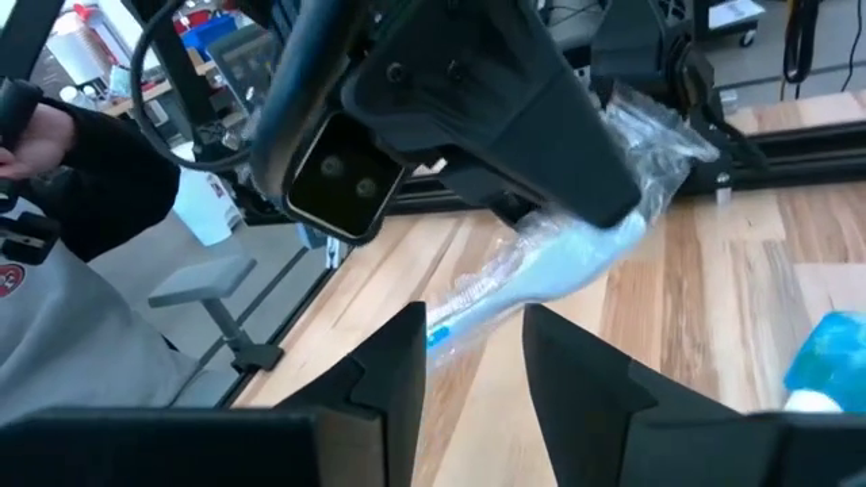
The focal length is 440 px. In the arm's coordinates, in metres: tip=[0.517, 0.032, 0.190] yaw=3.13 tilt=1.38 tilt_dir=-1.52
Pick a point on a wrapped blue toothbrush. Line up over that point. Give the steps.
Wrapped blue toothbrush: at (543, 276)
Going straight down, the gripper lands: below the picture
Offset right in the picture ≈ 0.019 m
Offset up in the picture ≈ 0.006 m
Picture right, in the arm's axes = (cos(yaw), sin(yaw)) = (cos(3.13), sin(3.13)) = (-1.000, 0.012)
Picture up, in the arm's axes = (-sin(yaw), cos(yaw)) = (-0.012, -1.000)
Move = offset right × picture right + offset up × picture up = 0.019 × (-1.000, 0.012) + 0.006 × (-0.012, -1.000) = (-0.019, -0.006) m
New position = tip + move = (0.517, 0.032) + (-0.019, -0.006) = (0.498, 0.026) m
Length of the move = √((-0.019)² + (-0.006)²) = 0.01992 m
Already lined up (within 0.02 m)? 0.01992 < 0.02, so yes
